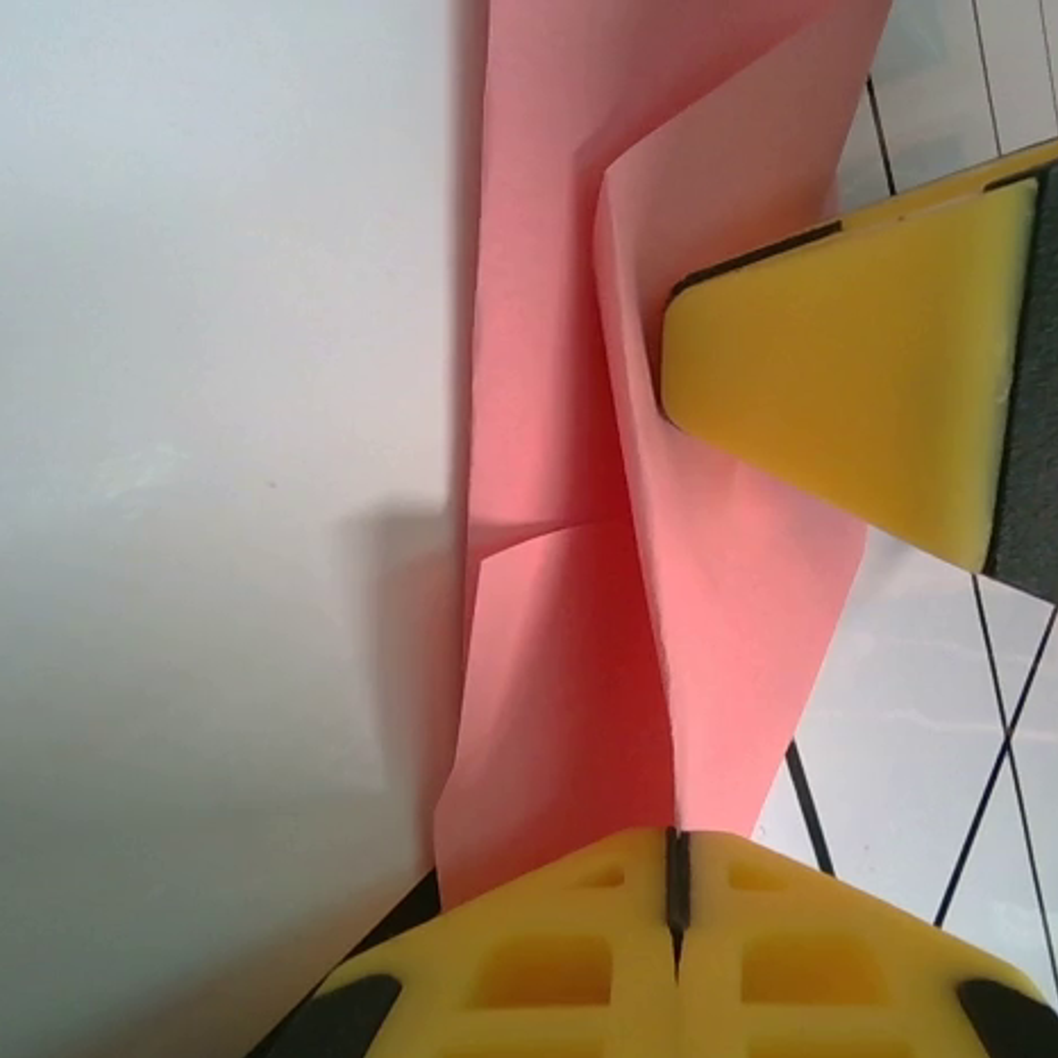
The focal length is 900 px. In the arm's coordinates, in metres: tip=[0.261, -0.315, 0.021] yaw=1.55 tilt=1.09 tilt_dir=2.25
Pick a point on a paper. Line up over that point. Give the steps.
Paper: at (661, 589)
Spot straight below the gripper: (594, 864)
Gap right in the picture ≈ 0.005 m
Gap up in the picture ≈ 0.031 m
Picture right, in the arm's axes = (cos(yaw), sin(yaw)) = (cos(1.55), sin(1.55)) = (0.021, 1.000)
Picture up, in the arm's axes = (-sin(yaw), cos(yaw)) = (-1.000, 0.021)
Move = gap right * picture right + gap up * picture up = 0.005 * (0.021, 1.000) + 0.031 * (-1.000, 0.021) = (-0.031, 0.006) m
Goal = tip + move = (0.261, -0.315) + (-0.031, 0.006) = (0.230, -0.309) m
Length of the move = sqrt((-0.031)^2 + 0.006^2) = 0.032 m
Lined up already (within 0.02 m)? 0.032 >= 0.02, so no
